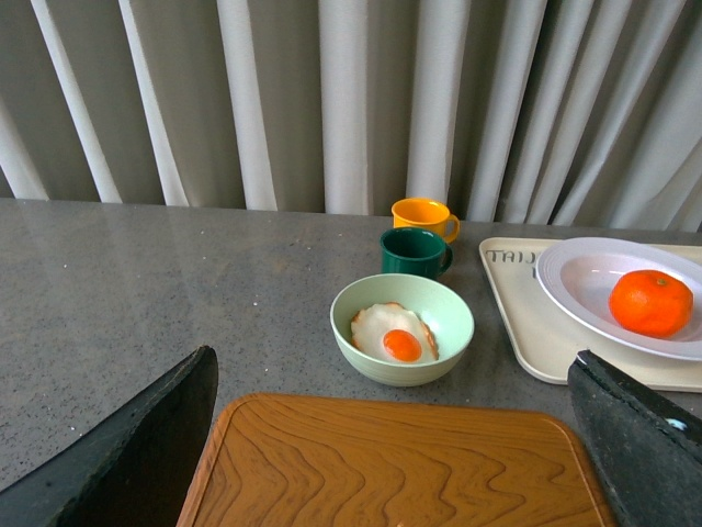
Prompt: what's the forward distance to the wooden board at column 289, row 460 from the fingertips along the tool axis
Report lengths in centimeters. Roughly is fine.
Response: approx. 13 centimeters

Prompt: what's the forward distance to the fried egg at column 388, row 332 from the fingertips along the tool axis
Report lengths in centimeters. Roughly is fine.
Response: approx. 26 centimeters

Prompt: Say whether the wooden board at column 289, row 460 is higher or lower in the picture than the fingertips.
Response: lower

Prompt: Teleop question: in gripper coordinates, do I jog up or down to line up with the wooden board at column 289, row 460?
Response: down

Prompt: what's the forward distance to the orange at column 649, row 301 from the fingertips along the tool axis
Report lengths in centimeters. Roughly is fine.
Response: approx. 28 centimeters

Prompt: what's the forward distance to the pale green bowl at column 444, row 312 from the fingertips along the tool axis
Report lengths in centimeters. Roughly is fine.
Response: approx. 28 centimeters

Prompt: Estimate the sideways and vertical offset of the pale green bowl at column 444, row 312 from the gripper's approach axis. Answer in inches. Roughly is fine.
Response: right 3 inches and down 7 inches

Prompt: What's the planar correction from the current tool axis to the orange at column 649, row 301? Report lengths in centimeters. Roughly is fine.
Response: right 29 centimeters and down 17 centimeters

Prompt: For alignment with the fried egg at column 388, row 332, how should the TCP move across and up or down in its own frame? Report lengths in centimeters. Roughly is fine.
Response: right 3 centimeters and down 19 centimeters

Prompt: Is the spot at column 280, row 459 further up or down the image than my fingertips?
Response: down

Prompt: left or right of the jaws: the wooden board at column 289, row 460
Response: left

